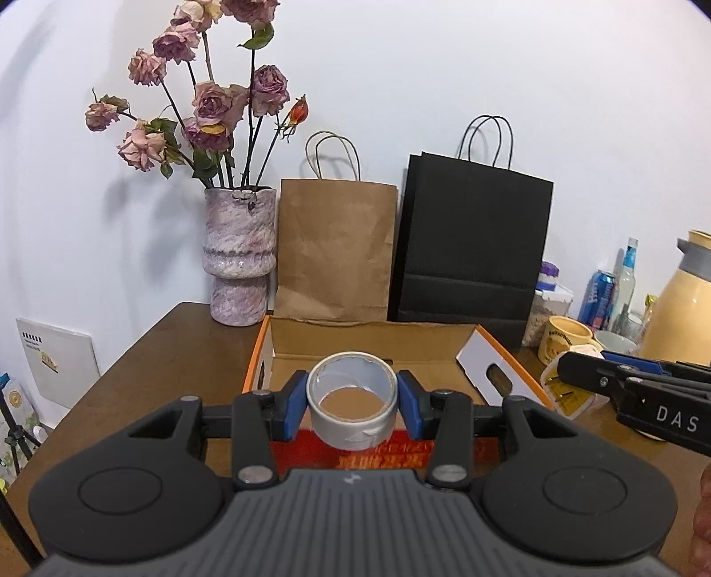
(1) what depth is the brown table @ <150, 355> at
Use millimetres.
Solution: about 436 mm
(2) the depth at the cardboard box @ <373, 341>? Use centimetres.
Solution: about 49.3 cm
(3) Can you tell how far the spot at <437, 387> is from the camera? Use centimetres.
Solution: about 45.4 cm
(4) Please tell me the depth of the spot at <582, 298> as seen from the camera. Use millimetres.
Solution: about 683 mm
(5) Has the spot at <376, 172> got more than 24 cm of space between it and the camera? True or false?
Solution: true
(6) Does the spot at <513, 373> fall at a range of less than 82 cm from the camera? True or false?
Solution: true
